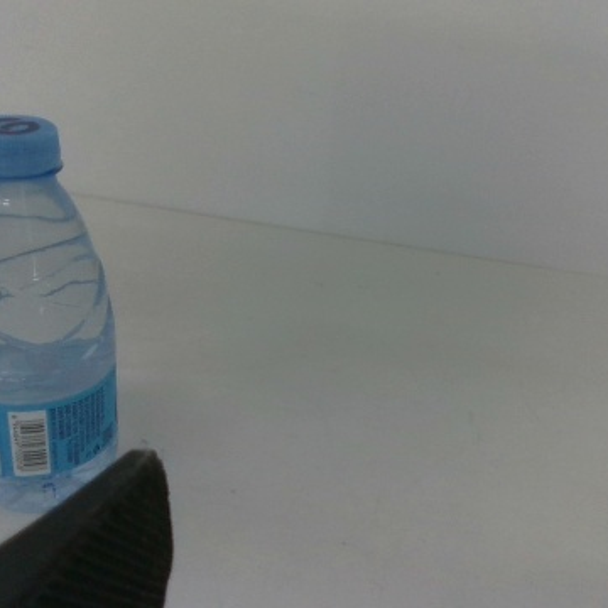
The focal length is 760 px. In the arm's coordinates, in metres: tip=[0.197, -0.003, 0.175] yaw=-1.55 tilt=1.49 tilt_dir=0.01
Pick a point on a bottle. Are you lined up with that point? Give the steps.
Bottle: pixel (27, 304)
Spot straight below the gripper: below the picture
Error right in the picture ~ -0.128 m
Error up in the picture ~ 0.168 m
Picture right, in the arm's axes = (cos(yaw), sin(yaw)) = (cos(-1.55), sin(-1.55)) = (0.021, -1.000)
Picture up, in the arm's axes = (-sin(yaw), cos(yaw)) = (1.000, 0.021)
Move = error right * picture right + error up * picture up = -0.128 * (0.021, -1.000) + 0.168 * (1.000, 0.021) = (0.165, 0.132) m
Target = tip + move = (0.197, -0.003) + (0.165, 0.132) = (0.362, 0.129) m
Length of the move = sqrt(0.165**2 + 0.132**2) = 0.211 m
Lined up (within 0.02 m)? 0.211 >= 0.02, so no
